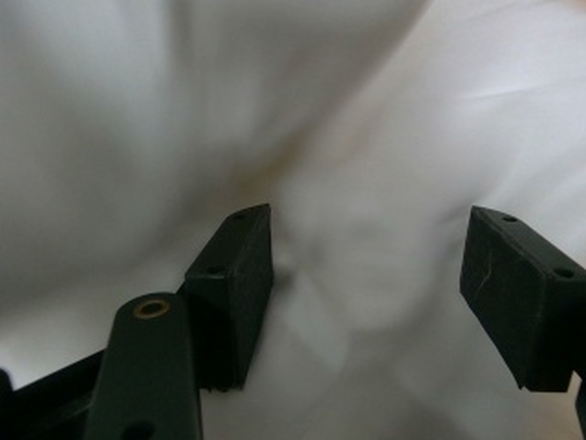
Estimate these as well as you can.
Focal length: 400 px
Point to a white cloth. Not visible? Then just say "null". -> <381, 184>
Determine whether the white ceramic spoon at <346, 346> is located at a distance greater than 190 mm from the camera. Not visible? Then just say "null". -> null
What's the depth of the spot at pixel <416, 275> in this frame (millimetres)? -> Roughly 100 mm.
